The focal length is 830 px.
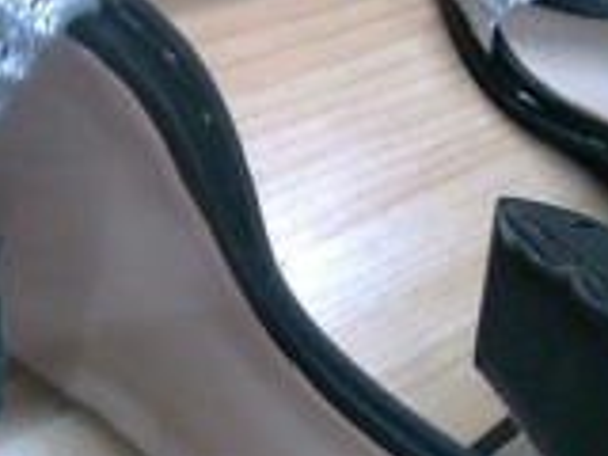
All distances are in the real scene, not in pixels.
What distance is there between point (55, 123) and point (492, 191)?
0.569 feet

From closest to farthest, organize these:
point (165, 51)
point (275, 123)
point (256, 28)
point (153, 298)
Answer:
1. point (165, 51)
2. point (153, 298)
3. point (275, 123)
4. point (256, 28)

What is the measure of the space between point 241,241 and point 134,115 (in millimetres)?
28

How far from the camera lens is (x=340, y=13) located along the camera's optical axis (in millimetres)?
295

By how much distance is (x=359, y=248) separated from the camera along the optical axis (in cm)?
24.1

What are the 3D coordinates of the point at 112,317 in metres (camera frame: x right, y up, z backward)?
(-0.038, -0.017, -0.158)

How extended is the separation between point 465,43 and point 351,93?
5.5cm

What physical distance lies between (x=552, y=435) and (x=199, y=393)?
0.259 ft

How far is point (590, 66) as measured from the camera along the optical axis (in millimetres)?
304

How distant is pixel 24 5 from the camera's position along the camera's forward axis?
113 mm

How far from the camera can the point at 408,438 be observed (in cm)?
14.5

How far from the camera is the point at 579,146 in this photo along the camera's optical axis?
28.8cm

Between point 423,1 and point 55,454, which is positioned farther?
point 423,1

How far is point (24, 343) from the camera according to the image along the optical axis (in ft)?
0.553

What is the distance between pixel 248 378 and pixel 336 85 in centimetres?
14.5

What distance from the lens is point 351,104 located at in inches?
10.73

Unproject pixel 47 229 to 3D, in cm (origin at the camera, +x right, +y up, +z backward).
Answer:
(-4.8, 0.0, -14.8)

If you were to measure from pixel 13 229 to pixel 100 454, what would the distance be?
0.060 m

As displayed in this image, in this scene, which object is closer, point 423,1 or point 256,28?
point 256,28

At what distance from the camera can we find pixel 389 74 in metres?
0.287

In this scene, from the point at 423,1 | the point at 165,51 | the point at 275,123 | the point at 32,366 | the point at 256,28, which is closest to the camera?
the point at 165,51

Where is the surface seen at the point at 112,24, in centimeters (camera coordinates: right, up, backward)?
(-3.0, 3.1, -12.4)

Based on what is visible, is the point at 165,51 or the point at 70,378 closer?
the point at 165,51
